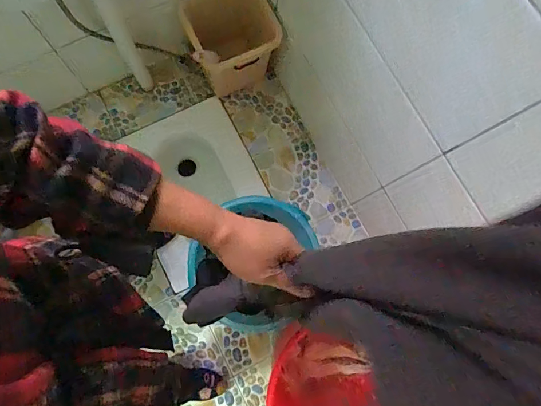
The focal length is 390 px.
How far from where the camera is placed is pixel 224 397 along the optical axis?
47.14 inches

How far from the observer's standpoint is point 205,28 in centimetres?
121.6

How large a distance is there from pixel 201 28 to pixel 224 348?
102.6cm

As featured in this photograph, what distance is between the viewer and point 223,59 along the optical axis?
3.624 feet

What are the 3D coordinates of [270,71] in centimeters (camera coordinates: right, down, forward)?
(-0.5, -46.0, 133.1)

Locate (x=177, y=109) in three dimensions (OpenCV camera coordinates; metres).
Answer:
(-0.341, -0.341, 1.358)

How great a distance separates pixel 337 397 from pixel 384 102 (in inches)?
36.64

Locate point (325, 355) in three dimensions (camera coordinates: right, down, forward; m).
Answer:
(0.155, 0.444, 1.159)

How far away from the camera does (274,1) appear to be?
117.8 centimetres

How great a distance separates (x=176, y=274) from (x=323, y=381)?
0.548 meters

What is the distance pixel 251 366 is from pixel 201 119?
859mm

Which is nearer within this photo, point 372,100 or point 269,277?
point 269,277

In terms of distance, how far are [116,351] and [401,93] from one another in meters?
1.213

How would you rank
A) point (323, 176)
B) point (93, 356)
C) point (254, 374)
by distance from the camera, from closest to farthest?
1. point (93, 356)
2. point (254, 374)
3. point (323, 176)

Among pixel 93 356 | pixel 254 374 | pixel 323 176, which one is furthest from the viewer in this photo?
pixel 323 176

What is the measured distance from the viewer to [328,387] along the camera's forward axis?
3.762 ft

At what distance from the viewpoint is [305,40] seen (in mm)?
1259

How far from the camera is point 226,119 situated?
1403 millimetres

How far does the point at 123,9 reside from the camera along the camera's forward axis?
1073mm

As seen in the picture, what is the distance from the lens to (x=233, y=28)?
1.236 m

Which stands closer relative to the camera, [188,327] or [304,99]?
[188,327]

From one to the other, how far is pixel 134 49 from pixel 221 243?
3.480ft

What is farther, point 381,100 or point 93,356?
point 381,100
